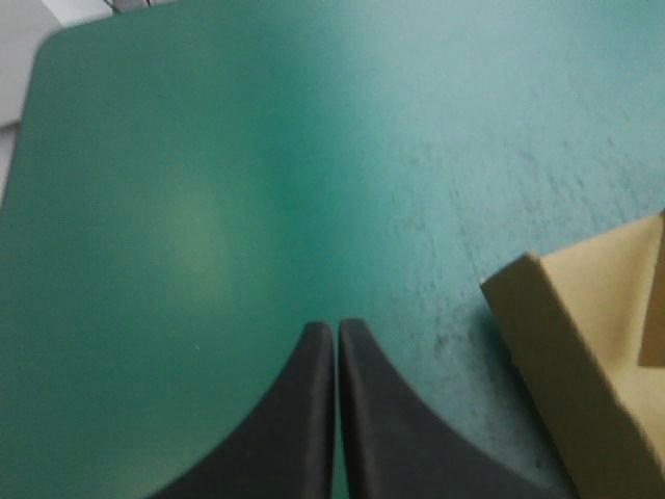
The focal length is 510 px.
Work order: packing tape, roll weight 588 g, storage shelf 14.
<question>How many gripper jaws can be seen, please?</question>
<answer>Two.</answer>
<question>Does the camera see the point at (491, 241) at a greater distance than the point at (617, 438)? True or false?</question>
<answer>True.</answer>
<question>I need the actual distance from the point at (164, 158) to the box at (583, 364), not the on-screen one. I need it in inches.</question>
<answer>12.4 inches.</answer>
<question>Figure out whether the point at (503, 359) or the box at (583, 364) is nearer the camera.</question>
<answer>The box at (583, 364).</answer>
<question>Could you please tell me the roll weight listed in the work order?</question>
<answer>588 g.</answer>
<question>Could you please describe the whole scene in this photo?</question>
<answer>A mostly empty green surface fills the view, with some soft reflections and small specks on it. A brown box that looks like cardboard is partly visible at the lower right, and two dark gripper jaws reach in from the bottom edge.</answer>
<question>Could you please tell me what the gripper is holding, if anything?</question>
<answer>Nothing.</answer>
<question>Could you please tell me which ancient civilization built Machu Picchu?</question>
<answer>Machu Picchu was built by the Inca civilization.</answer>
